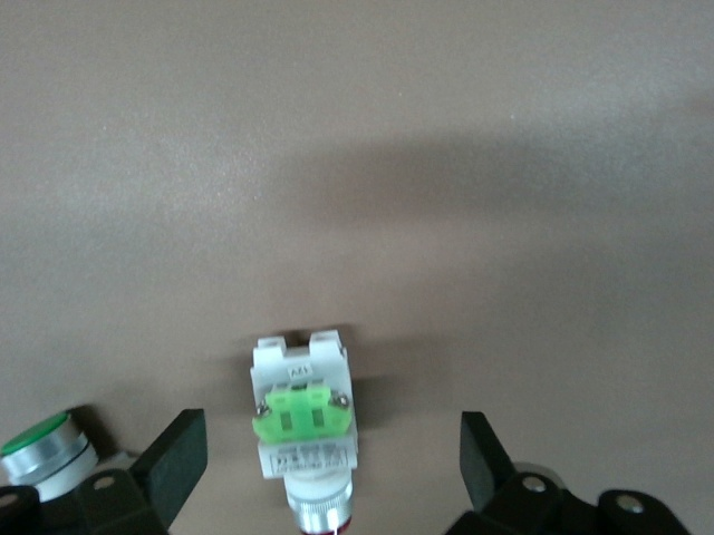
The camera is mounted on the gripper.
distance from camera to the red button at (305, 429)? Use a full sentence.
Answer:
The red button at (305, 429) has a depth from the camera of 15.9 cm.
If I'm looking through this camera, how far away is the surface at (230, 183)? Use a full sentence.
Answer:
The surface at (230, 183) lies at roughly 16.7 cm from the camera.
Estimate how far from the lens the surface at (440, 331) is. Use a full sentence.
Answer:
The camera sees the surface at (440, 331) at a depth of 18.1 cm.
Along the viewing direction, how far away is the green-capped button at (39, 450)? Use a full sentence.
Answer:
The z-distance from the camera to the green-capped button at (39, 450) is 16.5 cm.
